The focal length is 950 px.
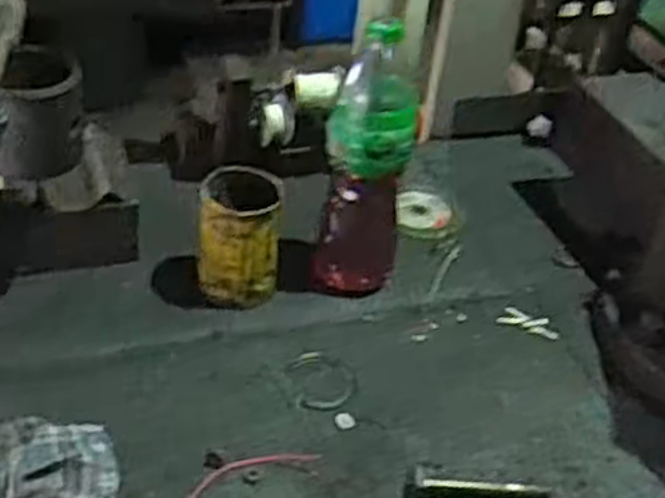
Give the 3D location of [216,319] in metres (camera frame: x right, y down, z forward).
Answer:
(-0.110, 0.068, 0.902)

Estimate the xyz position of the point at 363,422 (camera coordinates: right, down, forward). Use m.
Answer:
(0.027, 0.151, 0.825)

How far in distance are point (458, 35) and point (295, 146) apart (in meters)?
0.371

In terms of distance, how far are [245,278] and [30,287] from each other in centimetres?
20.4

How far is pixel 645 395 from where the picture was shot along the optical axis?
2.878ft

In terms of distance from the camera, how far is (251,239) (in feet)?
2.837

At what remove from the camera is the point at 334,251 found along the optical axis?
926 mm

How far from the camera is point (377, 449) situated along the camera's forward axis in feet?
2.633

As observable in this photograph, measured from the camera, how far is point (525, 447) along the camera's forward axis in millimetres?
815

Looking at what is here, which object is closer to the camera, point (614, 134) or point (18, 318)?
point (18, 318)

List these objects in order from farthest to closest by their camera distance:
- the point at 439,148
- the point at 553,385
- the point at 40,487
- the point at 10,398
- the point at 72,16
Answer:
1. the point at 72,16
2. the point at 439,148
3. the point at 553,385
4. the point at 10,398
5. the point at 40,487

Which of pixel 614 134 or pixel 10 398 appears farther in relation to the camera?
pixel 614 134

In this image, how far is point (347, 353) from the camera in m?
0.889

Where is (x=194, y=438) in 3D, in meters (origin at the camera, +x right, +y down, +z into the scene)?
(-0.115, 0.158, 0.789)

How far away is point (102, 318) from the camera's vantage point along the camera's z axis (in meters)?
0.878

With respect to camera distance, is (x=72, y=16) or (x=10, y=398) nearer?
(x=10, y=398)

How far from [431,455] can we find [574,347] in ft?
0.694

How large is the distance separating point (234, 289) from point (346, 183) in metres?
0.146

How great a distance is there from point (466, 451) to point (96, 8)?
90.67 inches

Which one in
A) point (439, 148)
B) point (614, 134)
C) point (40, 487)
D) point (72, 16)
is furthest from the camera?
point (72, 16)

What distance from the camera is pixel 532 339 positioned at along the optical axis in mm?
937

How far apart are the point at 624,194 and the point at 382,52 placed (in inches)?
13.17

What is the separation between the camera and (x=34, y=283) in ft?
2.937
